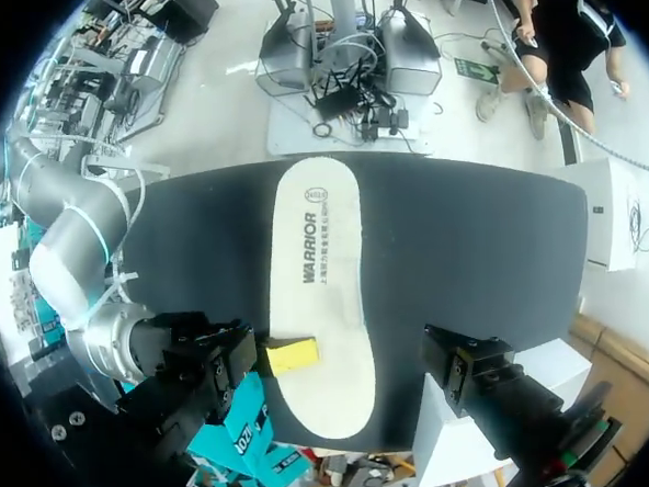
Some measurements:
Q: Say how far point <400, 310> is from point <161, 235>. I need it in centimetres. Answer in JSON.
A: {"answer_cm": 51.3}
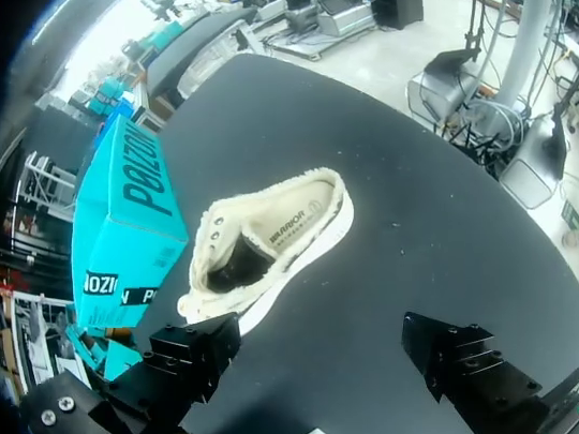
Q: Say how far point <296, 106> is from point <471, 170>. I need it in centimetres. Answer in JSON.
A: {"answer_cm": 28.0}
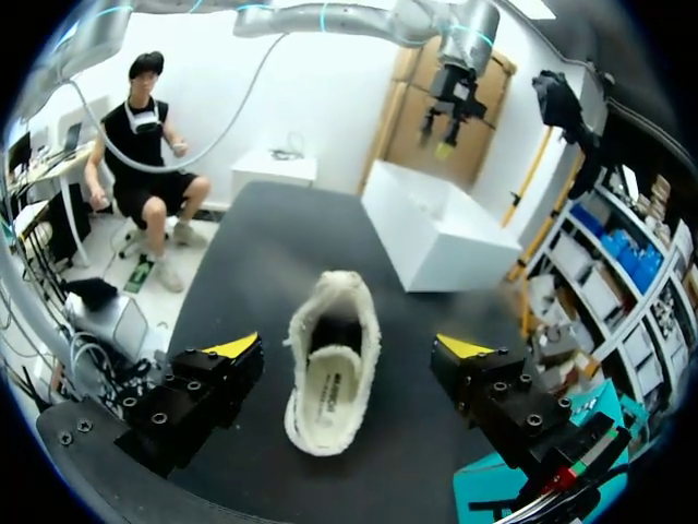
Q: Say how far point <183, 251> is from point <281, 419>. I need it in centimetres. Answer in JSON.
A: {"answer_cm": 148.2}
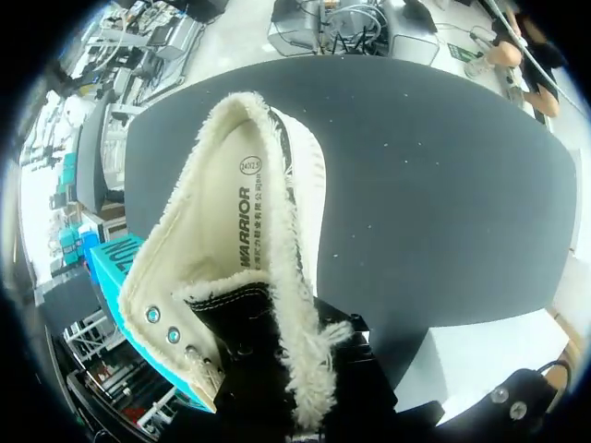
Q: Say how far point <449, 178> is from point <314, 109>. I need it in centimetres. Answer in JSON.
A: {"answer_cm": 19.1}
